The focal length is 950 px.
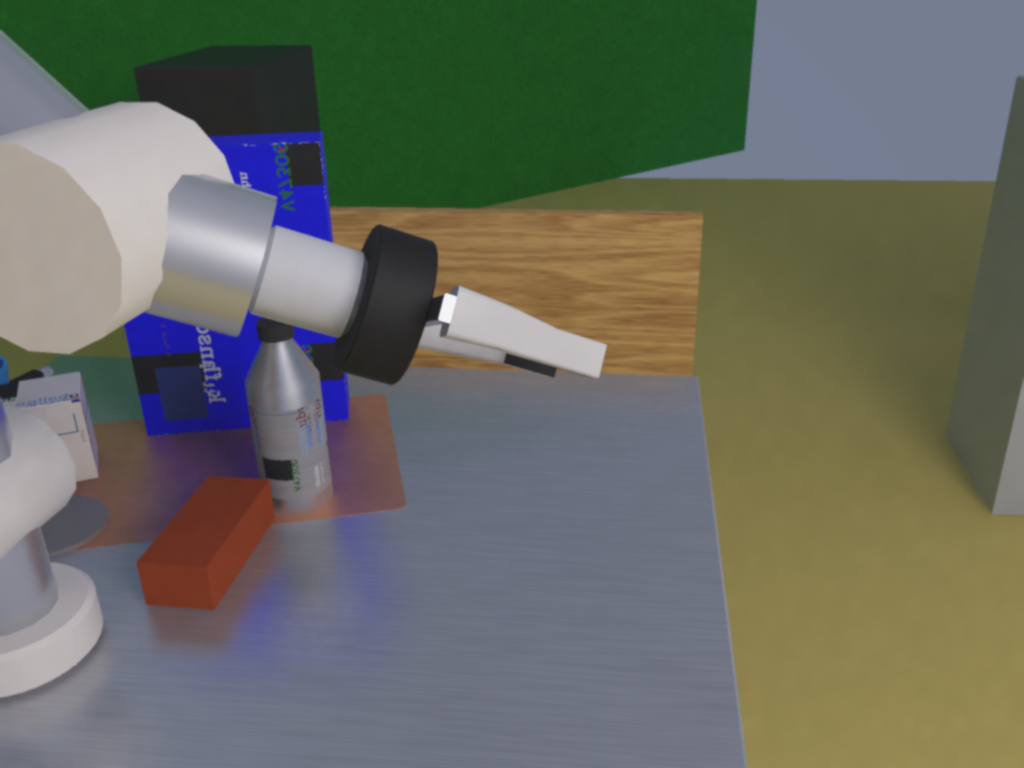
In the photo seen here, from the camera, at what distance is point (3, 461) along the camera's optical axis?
0.612 m

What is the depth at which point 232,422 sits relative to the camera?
97.4cm

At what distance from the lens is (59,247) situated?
369 millimetres

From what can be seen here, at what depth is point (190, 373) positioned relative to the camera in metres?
0.945

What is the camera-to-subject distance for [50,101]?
40.7 cm

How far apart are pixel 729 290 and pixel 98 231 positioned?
335.3 centimetres

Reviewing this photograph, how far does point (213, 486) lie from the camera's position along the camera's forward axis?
80.2cm

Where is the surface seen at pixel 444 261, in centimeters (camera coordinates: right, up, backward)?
(-9.1, 16.5, -128.3)

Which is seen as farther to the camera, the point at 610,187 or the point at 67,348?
the point at 610,187

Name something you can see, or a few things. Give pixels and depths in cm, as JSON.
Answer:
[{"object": "bottle", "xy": [288, 421], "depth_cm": 79.4}]

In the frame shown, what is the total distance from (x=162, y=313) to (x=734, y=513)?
194.5 centimetres

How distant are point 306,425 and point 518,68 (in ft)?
13.309

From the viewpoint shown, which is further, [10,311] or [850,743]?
[850,743]

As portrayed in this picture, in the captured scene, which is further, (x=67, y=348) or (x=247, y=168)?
(x=247, y=168)

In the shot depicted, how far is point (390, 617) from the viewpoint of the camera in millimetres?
705

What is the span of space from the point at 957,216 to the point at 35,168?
465.4 centimetres

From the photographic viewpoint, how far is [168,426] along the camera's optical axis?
0.966 metres

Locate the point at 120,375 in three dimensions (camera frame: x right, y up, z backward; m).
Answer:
(-0.454, 0.010, -1.105)
